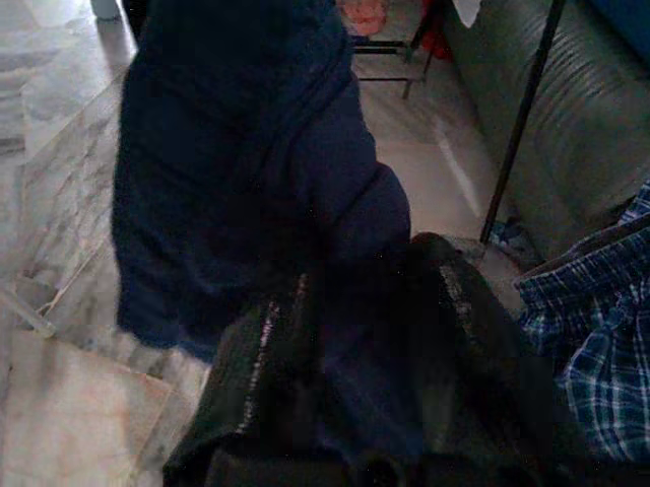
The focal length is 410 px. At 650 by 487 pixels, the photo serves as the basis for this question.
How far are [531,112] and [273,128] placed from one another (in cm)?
86.3

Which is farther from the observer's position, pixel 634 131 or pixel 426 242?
pixel 634 131

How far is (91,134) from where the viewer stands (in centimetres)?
105.1

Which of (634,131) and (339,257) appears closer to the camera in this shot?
(339,257)

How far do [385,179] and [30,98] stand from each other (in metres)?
1.347

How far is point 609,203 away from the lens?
65.7cm

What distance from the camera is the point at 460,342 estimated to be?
63 millimetres

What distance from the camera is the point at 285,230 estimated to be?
92 millimetres

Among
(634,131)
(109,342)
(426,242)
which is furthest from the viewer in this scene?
(109,342)

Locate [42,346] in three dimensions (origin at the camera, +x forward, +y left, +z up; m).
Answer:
(0.764, 0.530, -0.200)

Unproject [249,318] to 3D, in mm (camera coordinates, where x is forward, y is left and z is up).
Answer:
(67, 12, -13)

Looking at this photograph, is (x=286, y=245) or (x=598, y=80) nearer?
(x=286, y=245)

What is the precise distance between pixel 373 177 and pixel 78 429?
812 millimetres

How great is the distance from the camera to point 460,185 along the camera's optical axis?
3.413 feet

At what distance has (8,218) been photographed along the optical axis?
2.982ft

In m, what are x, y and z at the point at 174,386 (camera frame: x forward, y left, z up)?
(0.739, 0.273, -0.266)

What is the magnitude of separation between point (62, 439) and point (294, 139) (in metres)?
0.821

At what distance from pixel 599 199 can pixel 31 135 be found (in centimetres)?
127.2

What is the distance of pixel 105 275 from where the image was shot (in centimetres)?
85.0

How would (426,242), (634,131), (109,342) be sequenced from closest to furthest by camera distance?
(426,242), (634,131), (109,342)

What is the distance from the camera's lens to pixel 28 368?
2.428ft

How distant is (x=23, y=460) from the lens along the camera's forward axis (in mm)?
665
